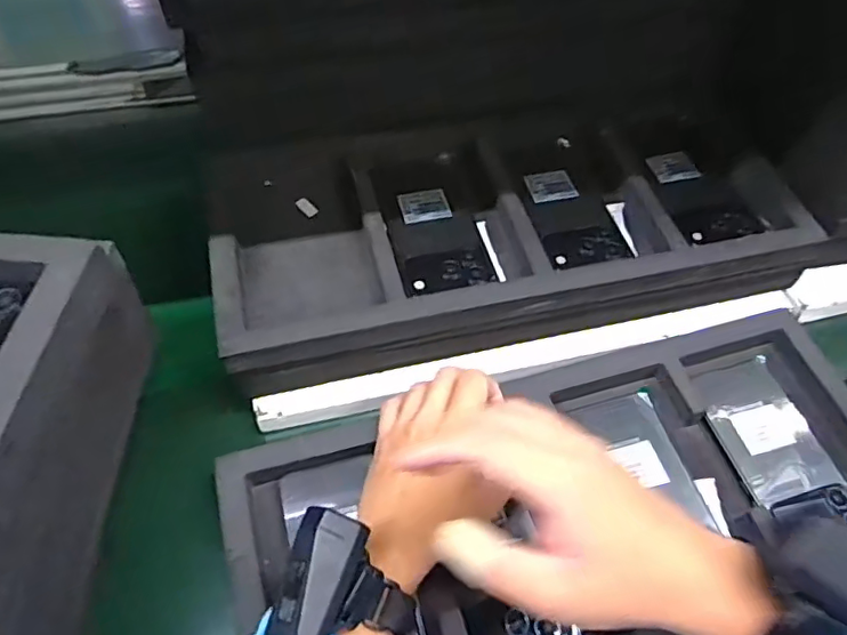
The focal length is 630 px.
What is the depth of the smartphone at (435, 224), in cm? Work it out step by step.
Edge pixels: (417, 159), (453, 289)
True size parallel to the image plane ≈ 11.1 cm
Size in the image = √((453 - 417)² + (289 - 159)²) = 135 px
Depth = focal length · true size / size in the image = 630 · 11.1 / 135 = 51.8 cm
